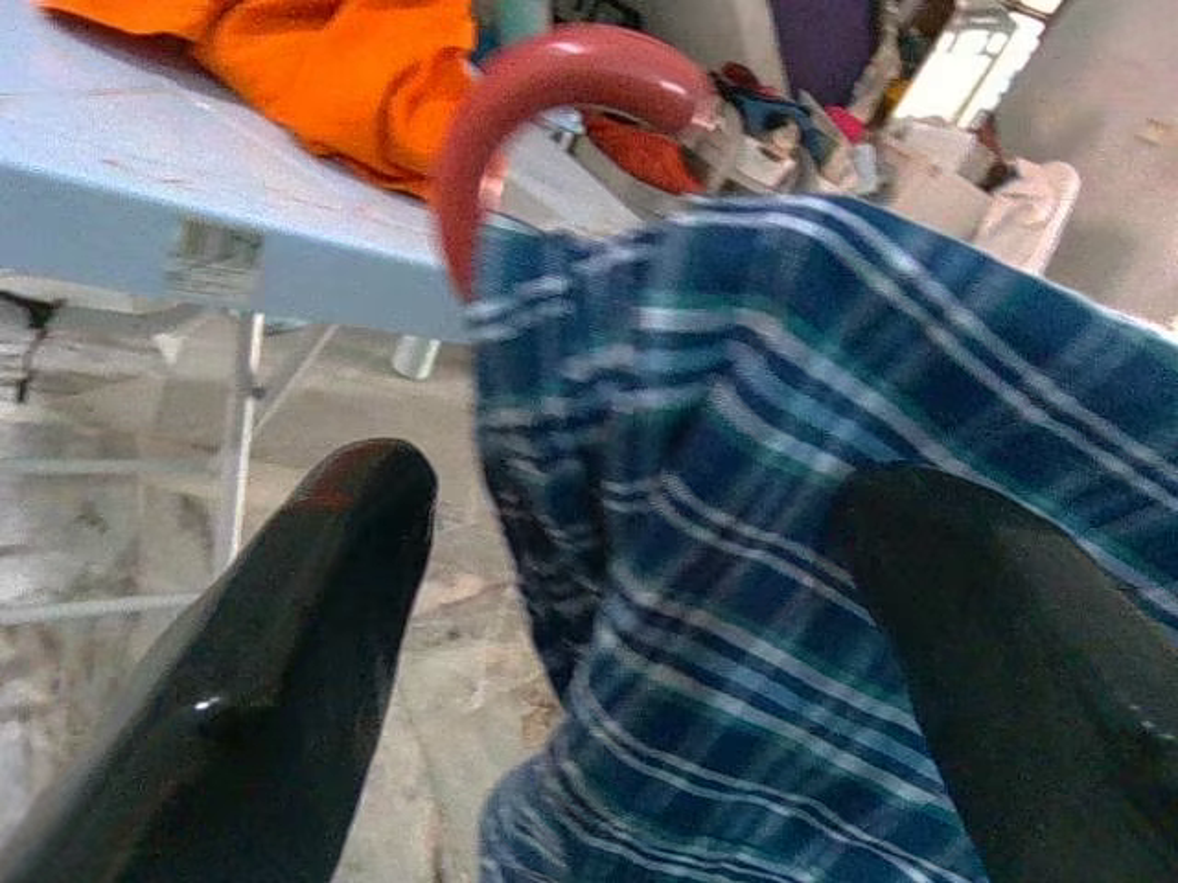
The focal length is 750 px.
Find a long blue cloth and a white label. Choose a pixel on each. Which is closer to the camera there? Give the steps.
Long blue cloth: pixel (689, 376), depth ≈ 9.5 cm
White label: pixel (214, 262), depth ≈ 31.6 cm
Depths: 9.5 < 31.6
Closer: long blue cloth
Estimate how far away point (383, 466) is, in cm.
8.9
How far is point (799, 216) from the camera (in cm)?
8.9
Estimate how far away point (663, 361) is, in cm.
9.5
